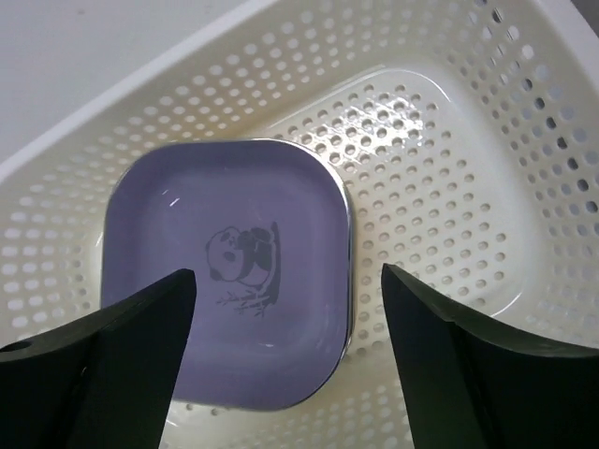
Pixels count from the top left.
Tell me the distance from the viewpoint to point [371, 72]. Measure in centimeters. Somewhere near 24.7 cm.
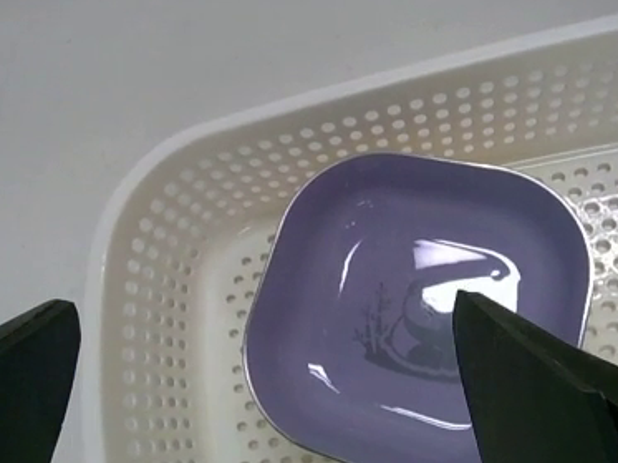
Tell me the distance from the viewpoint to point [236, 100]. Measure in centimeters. Somewhere near 43.9 cm.
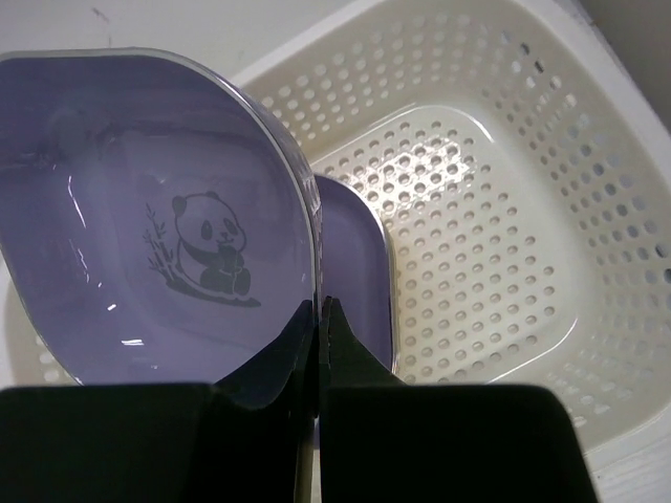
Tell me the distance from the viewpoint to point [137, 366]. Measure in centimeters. Somewhere near 18.0 cm.
